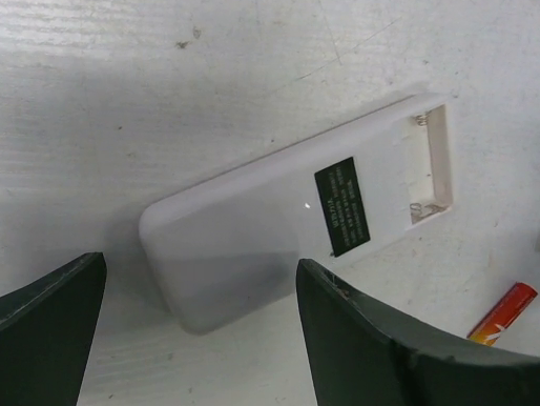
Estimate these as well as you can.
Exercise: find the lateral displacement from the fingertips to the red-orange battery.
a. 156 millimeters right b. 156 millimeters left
a
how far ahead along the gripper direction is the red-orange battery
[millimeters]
15 millimeters
